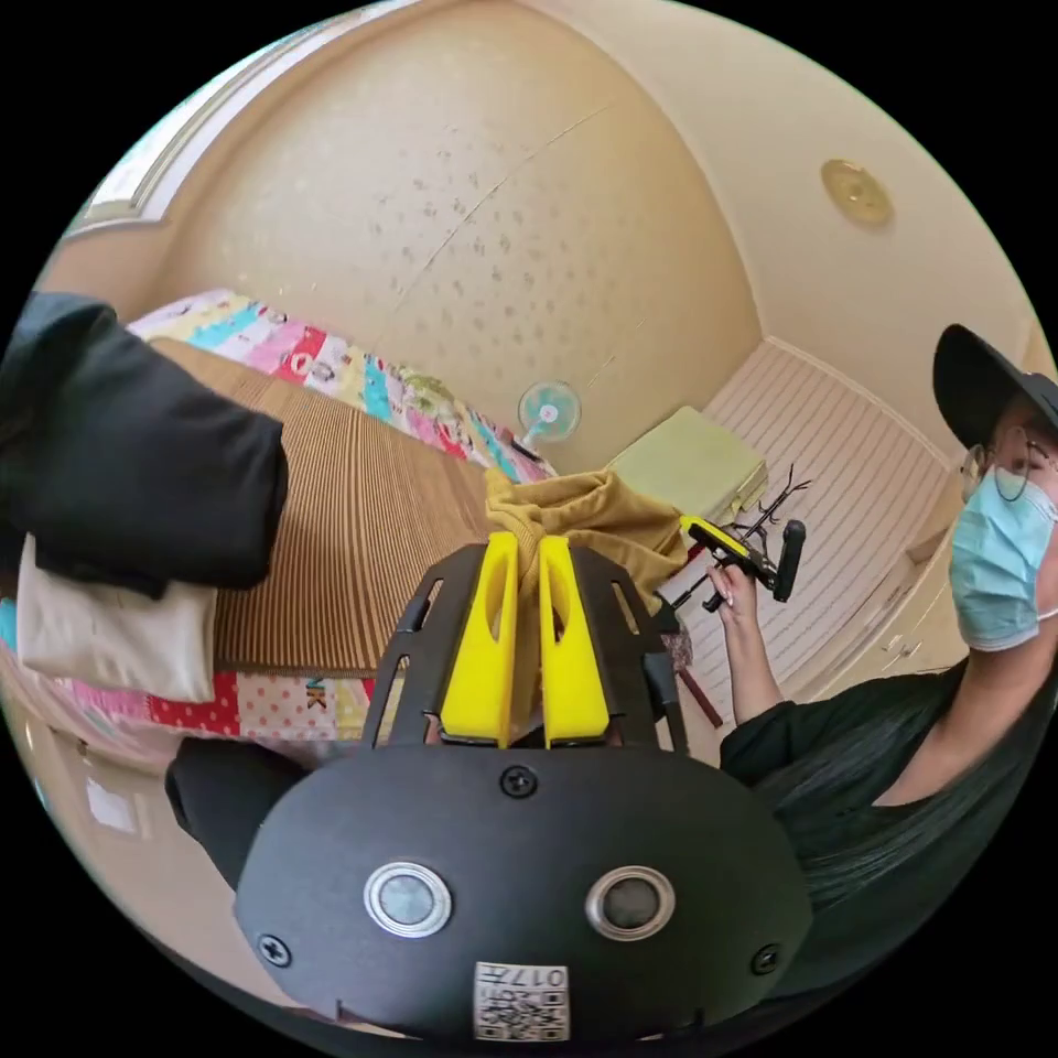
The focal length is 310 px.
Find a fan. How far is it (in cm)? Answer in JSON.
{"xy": [546, 409], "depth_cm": 171.9}
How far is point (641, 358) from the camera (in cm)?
199.6
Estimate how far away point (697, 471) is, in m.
2.265
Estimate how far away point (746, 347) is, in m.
2.236
